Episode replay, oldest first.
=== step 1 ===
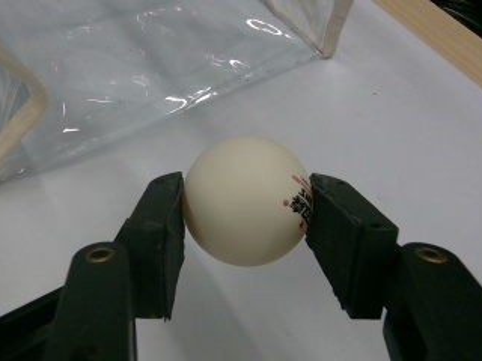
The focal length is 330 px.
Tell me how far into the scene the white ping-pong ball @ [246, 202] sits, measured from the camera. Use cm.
7.6 centimetres.
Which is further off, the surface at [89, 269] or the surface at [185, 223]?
The surface at [185, 223].
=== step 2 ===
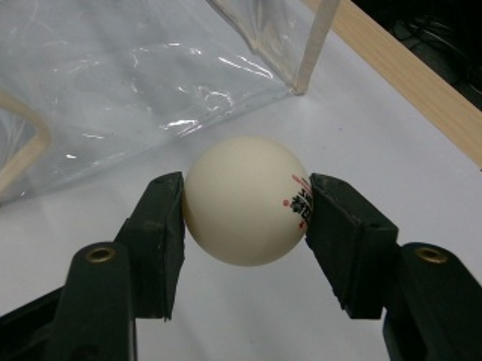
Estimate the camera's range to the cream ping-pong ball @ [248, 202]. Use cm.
7.7 centimetres.
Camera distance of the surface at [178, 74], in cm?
26.2 centimetres.
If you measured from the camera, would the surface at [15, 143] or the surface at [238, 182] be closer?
The surface at [238, 182].
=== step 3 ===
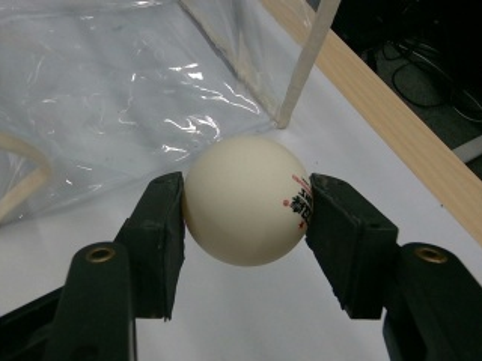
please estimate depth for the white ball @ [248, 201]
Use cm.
7.9 centimetres.
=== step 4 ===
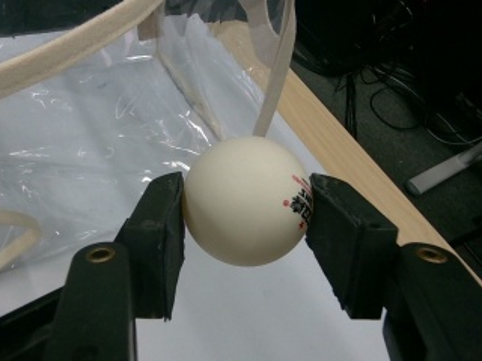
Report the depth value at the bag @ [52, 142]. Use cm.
29.9 centimetres.
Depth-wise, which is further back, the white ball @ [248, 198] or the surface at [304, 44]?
The surface at [304, 44].
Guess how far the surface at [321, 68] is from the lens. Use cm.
156.6 centimetres.
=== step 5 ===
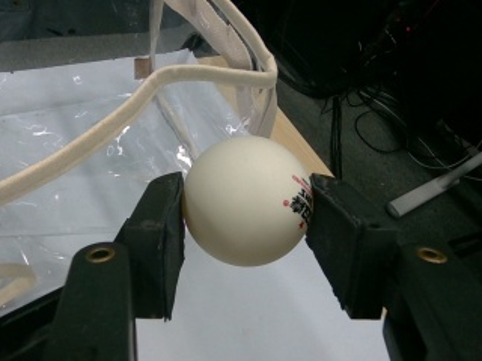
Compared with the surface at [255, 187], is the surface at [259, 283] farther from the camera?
Yes.
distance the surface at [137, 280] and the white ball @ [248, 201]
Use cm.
3.1 centimetres.
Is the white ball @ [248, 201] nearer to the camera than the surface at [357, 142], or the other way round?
The white ball @ [248, 201].
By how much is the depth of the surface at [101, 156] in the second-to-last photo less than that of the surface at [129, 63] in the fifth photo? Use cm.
13.0 centimetres.
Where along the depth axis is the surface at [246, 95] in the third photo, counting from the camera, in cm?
31.1 centimetres.
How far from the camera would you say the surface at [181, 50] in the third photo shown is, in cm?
32.1 centimetres.
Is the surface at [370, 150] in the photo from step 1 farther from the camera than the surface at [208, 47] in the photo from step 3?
No.
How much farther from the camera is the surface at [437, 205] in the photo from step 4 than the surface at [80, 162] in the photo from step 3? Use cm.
108.1 centimetres.
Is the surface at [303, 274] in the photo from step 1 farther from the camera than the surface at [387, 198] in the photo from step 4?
No.
